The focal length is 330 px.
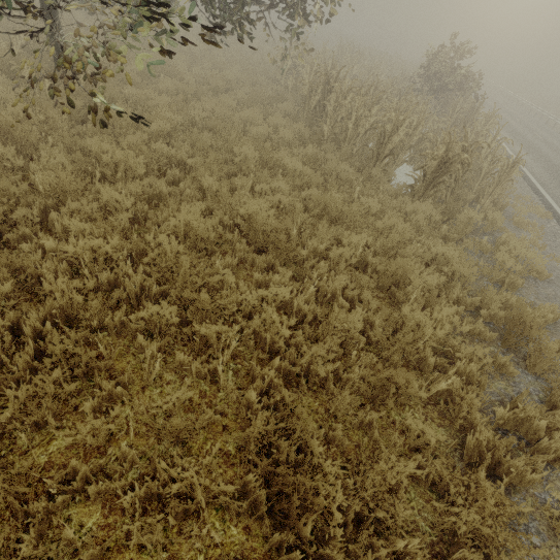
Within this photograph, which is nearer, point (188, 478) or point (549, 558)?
point (188, 478)

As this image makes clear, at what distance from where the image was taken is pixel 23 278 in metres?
3.64

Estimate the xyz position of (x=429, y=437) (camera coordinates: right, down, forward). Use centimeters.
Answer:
(151, 160, 328)

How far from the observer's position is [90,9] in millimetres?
4034

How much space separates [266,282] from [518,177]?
13.4 m

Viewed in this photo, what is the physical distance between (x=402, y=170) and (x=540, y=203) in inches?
183

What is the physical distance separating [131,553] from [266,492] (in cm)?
108

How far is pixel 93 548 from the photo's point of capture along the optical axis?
227 cm

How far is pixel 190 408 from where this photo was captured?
326cm

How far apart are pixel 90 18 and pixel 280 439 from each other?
19.5 metres

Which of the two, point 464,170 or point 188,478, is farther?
point 464,170

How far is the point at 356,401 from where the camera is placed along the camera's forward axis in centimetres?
357

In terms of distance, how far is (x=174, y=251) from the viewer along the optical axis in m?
4.32

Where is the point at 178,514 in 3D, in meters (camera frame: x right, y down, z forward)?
(-0.79, 1.82, 2.44)

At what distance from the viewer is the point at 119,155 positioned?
5.66 m

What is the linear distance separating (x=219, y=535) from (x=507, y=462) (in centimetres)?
288

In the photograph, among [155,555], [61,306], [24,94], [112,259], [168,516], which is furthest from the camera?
[24,94]

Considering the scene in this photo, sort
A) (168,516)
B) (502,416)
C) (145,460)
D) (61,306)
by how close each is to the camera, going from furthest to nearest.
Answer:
(502,416)
(61,306)
(145,460)
(168,516)

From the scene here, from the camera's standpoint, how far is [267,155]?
7.74m

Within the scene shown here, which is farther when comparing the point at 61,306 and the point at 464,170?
the point at 464,170

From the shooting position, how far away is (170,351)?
3720 mm

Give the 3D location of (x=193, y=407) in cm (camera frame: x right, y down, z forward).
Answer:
(-89, 131, 327)
